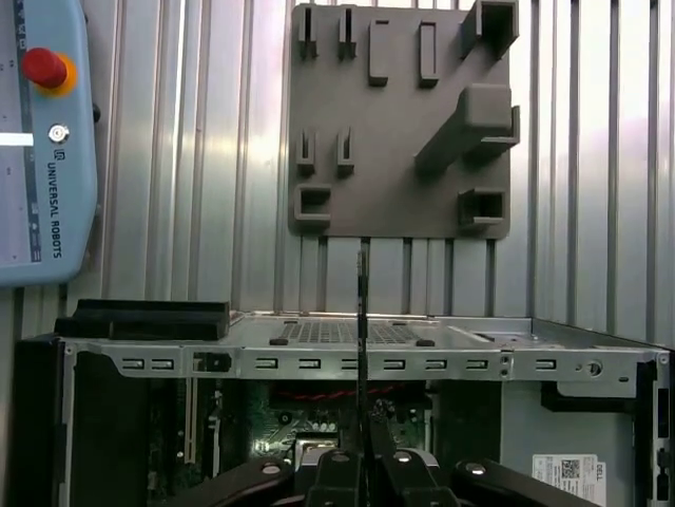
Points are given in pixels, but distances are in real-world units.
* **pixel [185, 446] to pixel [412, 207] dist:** 290 millimetres
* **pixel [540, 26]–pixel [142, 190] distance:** 410 millimetres
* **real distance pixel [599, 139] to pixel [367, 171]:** 228 millimetres
